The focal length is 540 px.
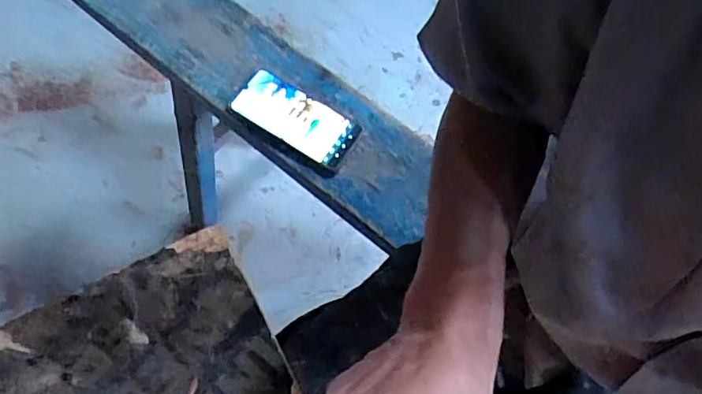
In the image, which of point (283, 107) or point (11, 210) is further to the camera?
point (11, 210)

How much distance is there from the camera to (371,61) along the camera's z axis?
1.271 metres

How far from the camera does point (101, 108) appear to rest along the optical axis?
3.967ft

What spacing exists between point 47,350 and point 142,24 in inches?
19.70

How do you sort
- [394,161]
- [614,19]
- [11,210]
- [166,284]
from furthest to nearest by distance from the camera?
[11,210]
[394,161]
[166,284]
[614,19]

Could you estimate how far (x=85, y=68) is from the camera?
49.01 inches

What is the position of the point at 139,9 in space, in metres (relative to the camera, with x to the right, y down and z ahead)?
(-0.286, -0.254, 0.735)

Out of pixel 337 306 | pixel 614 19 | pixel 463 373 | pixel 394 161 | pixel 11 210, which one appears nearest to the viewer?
pixel 614 19

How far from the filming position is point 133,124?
1.198 meters

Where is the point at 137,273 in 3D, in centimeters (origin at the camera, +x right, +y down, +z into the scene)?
(-15.5, 5.5, 39.5)

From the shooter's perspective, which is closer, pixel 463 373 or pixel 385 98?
pixel 463 373

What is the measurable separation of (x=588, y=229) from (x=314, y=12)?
3.727 ft

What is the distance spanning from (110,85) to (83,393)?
1.022 metres

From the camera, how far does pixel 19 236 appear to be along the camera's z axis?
1.096 m

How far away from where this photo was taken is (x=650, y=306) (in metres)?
0.284

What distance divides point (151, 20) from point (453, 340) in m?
0.634

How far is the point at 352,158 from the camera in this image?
68.2 centimetres

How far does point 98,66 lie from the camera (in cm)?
125.2

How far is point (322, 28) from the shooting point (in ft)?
4.269

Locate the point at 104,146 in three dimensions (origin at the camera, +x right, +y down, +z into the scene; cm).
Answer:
(-53.3, -10.8, 117.6)

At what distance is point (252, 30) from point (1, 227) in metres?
0.729

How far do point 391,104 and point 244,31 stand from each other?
0.575 m
